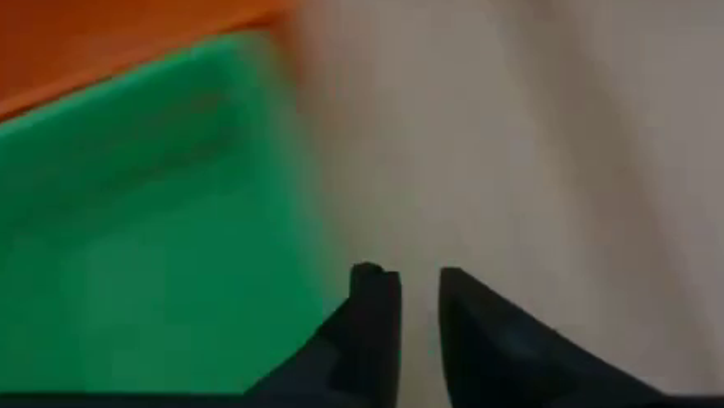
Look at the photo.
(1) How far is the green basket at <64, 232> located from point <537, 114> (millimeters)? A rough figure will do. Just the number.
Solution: 208
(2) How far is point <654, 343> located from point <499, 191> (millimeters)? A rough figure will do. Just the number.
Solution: 78
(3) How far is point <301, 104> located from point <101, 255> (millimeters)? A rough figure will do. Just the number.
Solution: 107
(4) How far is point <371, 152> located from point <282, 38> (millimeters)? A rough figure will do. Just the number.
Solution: 71
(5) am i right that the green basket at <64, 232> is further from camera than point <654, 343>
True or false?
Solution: true
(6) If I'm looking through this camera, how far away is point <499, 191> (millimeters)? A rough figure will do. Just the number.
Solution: 211
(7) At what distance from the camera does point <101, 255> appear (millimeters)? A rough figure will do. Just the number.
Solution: 227
